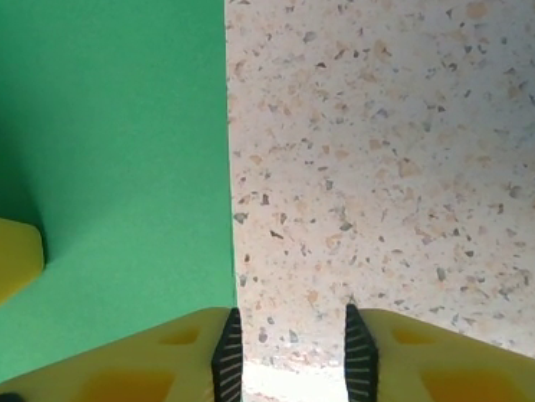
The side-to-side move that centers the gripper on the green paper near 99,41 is 6 cm left.
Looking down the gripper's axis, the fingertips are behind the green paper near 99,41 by 10 cm.
